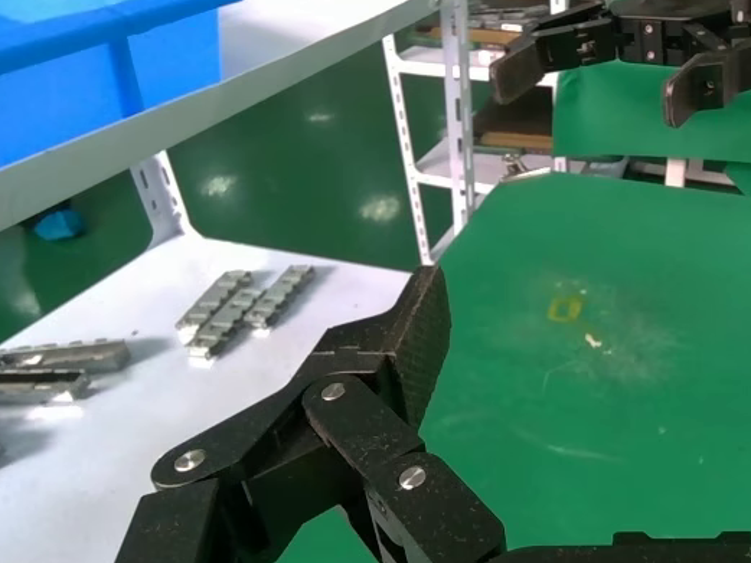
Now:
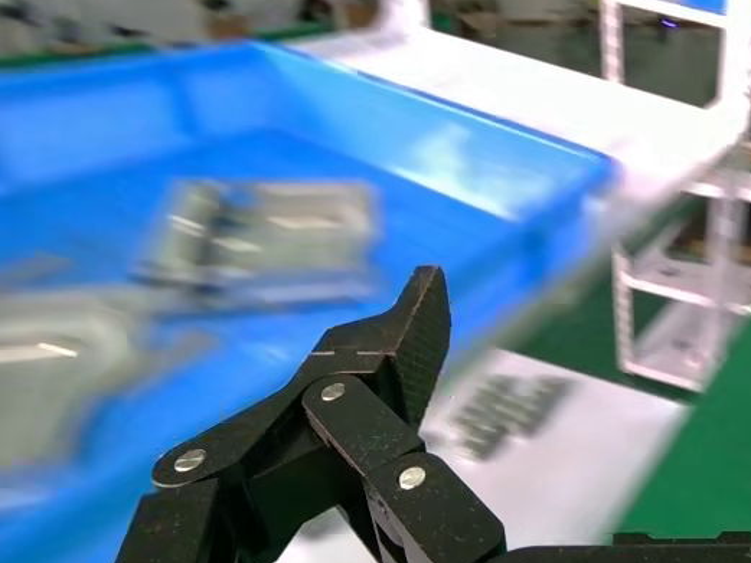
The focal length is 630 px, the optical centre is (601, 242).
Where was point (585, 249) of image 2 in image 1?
[217, 81]
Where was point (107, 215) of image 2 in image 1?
out of view
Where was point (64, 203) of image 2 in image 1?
out of view
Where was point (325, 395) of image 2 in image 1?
on the gripper
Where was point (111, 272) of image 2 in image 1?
out of view
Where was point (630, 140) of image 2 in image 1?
out of view
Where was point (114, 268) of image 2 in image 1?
out of view
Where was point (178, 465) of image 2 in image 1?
on the gripper
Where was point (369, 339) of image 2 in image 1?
on the gripper
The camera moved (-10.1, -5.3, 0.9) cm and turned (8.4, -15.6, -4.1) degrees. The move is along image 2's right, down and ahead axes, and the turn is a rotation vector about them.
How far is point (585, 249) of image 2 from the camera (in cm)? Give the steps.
Match in image 1: (217, 81)
Lens distortion: small
Without the rotation = (217, 81) rotated by (-8.4, 15.6, 4.1) degrees = (437, 171)
Shift in x = 437 - 585 = -148 px
Pixels from centre = 437 - 601 = -164 px
Depth = (focal length · move right - pixels from centre · move ahead) / shift = (630 · (-10.1) - (-164) · 0.9) / (-148) = (-6363 - (-147.6)) / (-148) = -6215.4 / (-148) = 42.0 cm
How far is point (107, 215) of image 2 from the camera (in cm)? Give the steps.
Match in image 1: out of view, so can't triangulate
Depth ≈ 38.9 cm
